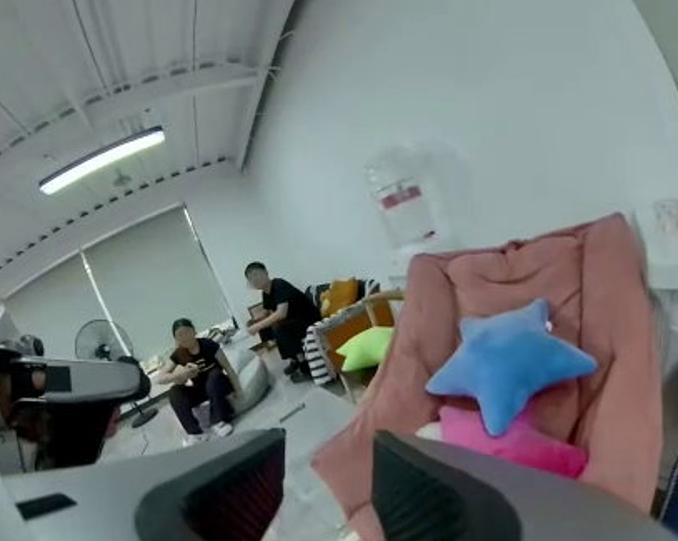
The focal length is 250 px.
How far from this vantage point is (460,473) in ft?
0.202

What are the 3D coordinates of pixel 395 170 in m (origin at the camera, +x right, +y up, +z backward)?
(0.271, 0.483, -1.186)

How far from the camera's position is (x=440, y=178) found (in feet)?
3.917

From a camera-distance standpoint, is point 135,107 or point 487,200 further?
point 135,107

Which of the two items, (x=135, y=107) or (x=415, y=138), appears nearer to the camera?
(x=415, y=138)

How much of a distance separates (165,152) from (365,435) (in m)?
3.657

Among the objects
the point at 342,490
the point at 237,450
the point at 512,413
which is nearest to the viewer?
the point at 237,450

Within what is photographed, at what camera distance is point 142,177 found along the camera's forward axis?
2874 millimetres

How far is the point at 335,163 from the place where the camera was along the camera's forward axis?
6.121 feet

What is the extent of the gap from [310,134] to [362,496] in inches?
89.41

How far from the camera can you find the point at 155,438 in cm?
181.1

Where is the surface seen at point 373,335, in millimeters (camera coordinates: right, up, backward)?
(156, -284, -1077)

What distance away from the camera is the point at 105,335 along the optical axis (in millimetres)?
2465

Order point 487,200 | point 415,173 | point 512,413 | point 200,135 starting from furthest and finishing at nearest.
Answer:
point 200,135
point 415,173
point 487,200
point 512,413

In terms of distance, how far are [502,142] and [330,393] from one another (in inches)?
55.03

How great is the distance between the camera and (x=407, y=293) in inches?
30.10

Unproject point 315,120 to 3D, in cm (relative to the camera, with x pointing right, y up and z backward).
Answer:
(-17.1, 117.4, -186.0)

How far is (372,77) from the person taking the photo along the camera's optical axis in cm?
127.3

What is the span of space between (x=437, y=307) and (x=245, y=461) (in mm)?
708

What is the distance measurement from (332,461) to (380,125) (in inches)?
62.07

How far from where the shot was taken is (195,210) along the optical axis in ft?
11.451

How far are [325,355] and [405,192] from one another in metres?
1.134
